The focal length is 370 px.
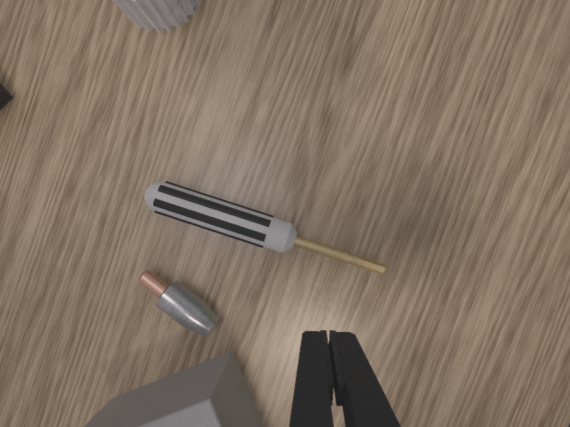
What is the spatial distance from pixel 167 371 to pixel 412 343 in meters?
0.092

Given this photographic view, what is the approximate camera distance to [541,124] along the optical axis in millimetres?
135

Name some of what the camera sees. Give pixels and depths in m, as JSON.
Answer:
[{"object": "screwdriver", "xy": [240, 222], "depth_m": 0.128}, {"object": "plug", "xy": [180, 303], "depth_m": 0.129}]

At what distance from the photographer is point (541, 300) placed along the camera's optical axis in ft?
0.446

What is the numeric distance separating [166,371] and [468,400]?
0.370ft

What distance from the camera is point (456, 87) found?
0.136 m

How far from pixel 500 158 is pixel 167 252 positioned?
0.127 m

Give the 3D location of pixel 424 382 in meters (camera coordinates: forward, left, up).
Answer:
(0.138, -0.051, -0.062)

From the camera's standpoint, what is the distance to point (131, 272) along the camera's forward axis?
0.463 ft

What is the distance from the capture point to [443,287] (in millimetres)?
137

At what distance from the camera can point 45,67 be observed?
14.1 centimetres

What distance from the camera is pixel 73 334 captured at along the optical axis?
0.467ft

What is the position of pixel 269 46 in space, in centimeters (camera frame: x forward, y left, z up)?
(13.8, 0.6, 6.2)

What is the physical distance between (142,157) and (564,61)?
0.158 meters

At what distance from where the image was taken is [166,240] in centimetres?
14.0
